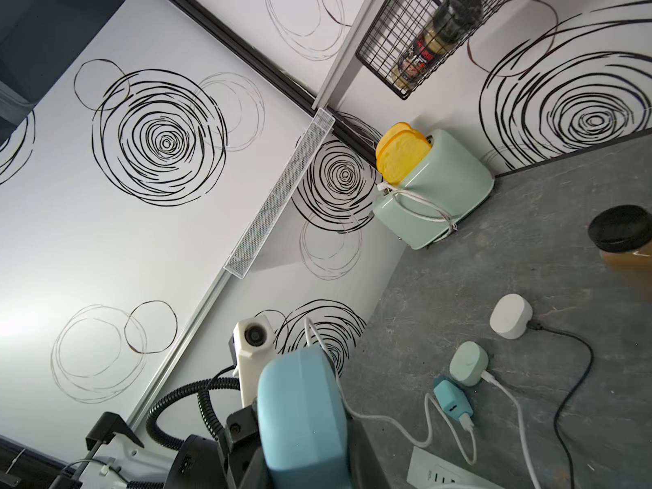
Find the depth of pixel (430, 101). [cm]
65.3 cm.
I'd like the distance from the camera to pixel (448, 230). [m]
0.650 m.
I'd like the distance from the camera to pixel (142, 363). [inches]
25.2 in.
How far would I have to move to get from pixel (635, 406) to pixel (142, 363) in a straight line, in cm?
83.2 cm.
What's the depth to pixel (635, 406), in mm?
275 mm.
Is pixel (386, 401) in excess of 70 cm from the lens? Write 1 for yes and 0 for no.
0
